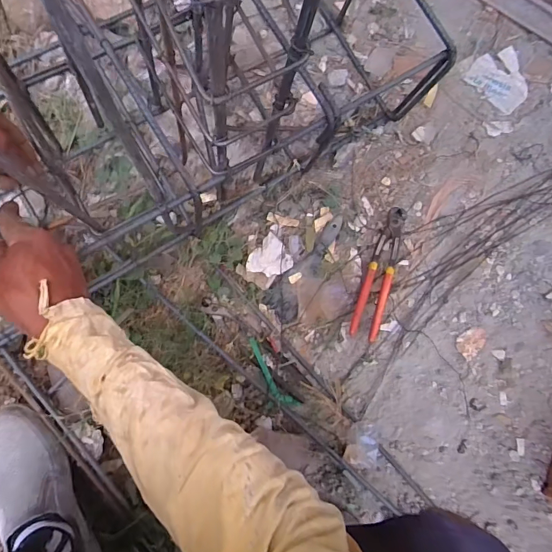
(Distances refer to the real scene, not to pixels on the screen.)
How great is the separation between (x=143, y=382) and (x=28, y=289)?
11.4 centimetres

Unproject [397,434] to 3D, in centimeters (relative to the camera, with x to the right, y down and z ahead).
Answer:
(18.9, 24.7, 64.6)

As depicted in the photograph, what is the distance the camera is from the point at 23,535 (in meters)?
0.48

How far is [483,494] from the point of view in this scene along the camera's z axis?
0.64 meters

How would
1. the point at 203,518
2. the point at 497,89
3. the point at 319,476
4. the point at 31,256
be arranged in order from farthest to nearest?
1. the point at 497,89
2. the point at 319,476
3. the point at 31,256
4. the point at 203,518

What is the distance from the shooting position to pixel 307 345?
0.66 meters

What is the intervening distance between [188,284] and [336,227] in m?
0.26

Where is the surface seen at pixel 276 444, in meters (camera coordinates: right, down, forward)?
(0.001, 0.247, 0.604)

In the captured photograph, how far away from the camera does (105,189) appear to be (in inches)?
25.77

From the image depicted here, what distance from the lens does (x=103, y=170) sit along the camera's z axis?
2.140ft

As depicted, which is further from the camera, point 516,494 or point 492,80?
point 492,80

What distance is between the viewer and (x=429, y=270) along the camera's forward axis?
67.7 centimetres

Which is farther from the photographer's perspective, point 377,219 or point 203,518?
point 377,219

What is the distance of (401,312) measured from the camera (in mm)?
666

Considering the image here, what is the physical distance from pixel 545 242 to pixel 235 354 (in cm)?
55.7

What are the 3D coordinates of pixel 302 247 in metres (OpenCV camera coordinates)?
(0.043, -0.047, 0.668)

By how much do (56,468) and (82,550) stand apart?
0.10 metres

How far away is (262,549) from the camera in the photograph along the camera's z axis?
10.70 inches

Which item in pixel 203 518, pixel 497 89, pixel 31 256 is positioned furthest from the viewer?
pixel 497 89

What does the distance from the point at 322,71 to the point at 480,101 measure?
0.29 metres

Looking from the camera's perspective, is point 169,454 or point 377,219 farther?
point 377,219

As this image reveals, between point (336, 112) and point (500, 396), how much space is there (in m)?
0.52

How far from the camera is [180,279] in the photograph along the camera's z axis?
643 mm
